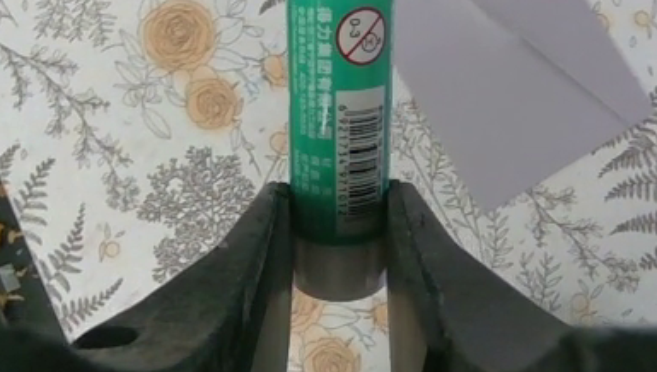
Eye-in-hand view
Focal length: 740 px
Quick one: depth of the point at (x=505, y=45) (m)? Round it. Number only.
0.39
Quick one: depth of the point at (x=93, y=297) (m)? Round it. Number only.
0.38
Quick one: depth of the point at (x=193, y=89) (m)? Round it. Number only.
0.39
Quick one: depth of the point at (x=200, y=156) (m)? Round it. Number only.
0.39
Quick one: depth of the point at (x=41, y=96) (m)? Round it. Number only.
0.39
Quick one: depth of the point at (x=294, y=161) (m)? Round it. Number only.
0.14
